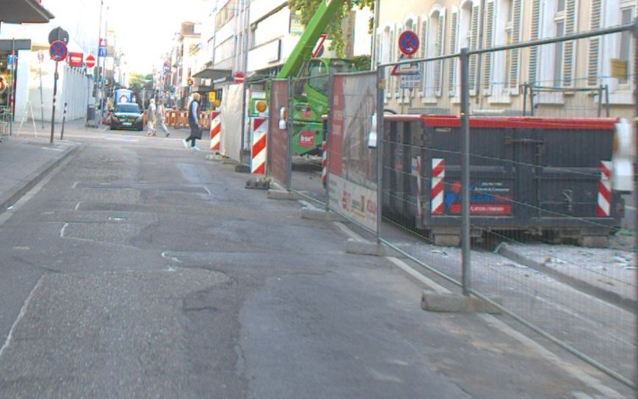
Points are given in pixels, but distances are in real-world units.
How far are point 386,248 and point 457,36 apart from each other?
1495 centimetres

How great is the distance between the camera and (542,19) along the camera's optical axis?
21821 millimetres

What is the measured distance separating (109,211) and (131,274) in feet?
17.4

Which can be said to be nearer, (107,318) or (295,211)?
(107,318)

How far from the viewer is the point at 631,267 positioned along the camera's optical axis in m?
13.5

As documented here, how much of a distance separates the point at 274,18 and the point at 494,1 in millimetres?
42283

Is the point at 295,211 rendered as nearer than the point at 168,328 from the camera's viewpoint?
No

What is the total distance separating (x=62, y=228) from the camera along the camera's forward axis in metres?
13.8

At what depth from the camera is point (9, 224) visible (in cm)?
1425

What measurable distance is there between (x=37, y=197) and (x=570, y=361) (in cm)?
1180

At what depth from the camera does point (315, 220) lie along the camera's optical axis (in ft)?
54.6

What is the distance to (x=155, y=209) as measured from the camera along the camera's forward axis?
54.1ft

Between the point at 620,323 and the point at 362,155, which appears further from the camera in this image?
the point at 362,155

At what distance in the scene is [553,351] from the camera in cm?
839

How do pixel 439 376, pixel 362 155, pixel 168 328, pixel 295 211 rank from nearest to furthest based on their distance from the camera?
pixel 439 376
pixel 168 328
pixel 362 155
pixel 295 211

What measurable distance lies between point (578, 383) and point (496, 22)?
1794 cm

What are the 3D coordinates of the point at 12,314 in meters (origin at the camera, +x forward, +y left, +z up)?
(8.28, 2.16, -0.78)

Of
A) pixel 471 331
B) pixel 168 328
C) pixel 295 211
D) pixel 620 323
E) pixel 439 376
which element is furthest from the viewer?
pixel 295 211

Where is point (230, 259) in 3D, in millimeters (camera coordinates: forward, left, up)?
(11871, 889, -571)

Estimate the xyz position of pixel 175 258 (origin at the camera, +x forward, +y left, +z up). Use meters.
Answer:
(11.93, 1.44, -0.56)

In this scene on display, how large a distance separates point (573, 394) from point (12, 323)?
3667 millimetres

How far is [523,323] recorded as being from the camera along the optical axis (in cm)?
943

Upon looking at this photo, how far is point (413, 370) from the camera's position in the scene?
728 centimetres
